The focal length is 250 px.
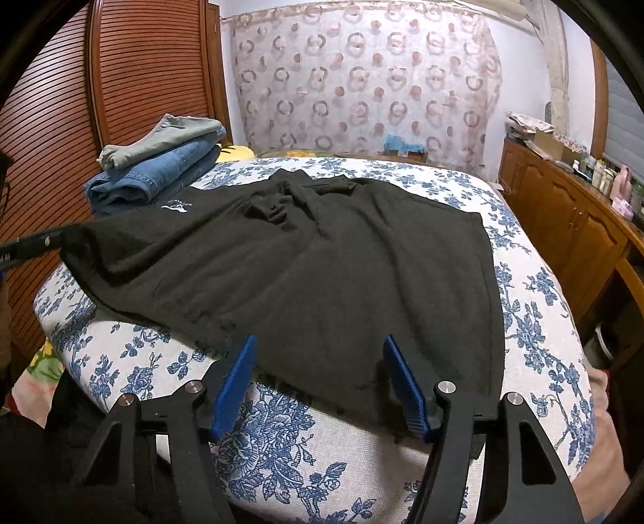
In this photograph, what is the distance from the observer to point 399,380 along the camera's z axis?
3.77 inches

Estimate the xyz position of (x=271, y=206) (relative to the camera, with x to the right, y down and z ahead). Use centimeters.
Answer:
(-5.8, -8.5, 29.1)

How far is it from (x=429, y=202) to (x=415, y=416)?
29.6 centimetres

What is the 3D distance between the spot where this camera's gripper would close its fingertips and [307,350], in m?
0.036

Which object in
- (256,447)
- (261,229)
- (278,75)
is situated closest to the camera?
(256,447)

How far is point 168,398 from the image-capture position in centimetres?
6.8

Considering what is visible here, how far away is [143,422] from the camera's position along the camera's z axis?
5.9 cm

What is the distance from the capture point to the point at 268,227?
10.51 inches

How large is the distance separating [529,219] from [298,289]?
5.804 feet

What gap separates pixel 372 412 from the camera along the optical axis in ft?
0.430

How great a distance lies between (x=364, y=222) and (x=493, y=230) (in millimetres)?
176

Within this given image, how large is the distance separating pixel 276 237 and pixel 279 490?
0.220 meters

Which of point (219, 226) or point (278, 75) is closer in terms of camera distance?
point (219, 226)

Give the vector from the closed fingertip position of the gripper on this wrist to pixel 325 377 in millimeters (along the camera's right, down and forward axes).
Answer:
(2, 25, 19)

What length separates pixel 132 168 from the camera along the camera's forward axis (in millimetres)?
285

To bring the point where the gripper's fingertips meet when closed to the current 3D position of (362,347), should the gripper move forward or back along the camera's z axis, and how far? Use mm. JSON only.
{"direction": "forward", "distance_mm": 32}

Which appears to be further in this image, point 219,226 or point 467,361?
point 219,226

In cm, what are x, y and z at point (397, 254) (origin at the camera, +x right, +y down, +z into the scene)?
(6.7, -2.1, 21.6)

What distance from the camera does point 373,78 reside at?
1463mm

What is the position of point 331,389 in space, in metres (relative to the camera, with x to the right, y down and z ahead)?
(0.006, 0.067, 0.143)

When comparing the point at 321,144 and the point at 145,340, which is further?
the point at 321,144

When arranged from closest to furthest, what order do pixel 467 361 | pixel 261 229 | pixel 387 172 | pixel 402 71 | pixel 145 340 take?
pixel 467 361
pixel 145 340
pixel 261 229
pixel 387 172
pixel 402 71

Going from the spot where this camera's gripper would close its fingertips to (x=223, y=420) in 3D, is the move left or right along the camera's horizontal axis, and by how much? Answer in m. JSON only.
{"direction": "left", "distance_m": 0.033}

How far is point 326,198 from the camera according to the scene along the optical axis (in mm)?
309

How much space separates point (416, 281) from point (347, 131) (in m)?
2.002

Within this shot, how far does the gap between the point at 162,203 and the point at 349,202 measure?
0.284 metres

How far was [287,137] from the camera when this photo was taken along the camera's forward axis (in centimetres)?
195.6
